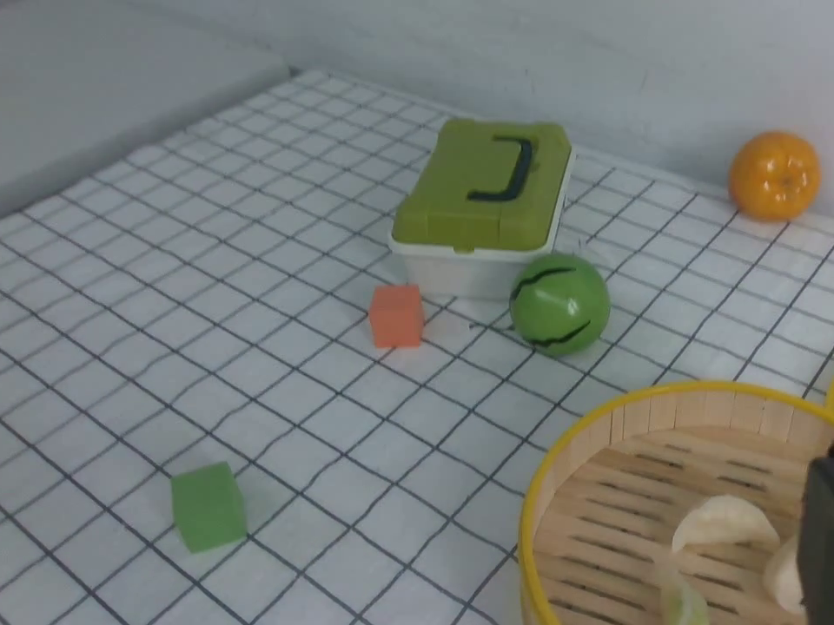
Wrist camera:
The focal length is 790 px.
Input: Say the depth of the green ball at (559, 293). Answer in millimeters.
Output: 534 mm or so.
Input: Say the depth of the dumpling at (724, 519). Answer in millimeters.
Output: 433 mm or so.
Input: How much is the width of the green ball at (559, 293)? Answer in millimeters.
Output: Looks like 69 mm.
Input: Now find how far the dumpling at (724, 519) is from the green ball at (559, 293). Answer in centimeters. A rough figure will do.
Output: Roughly 18 cm in a straight line.
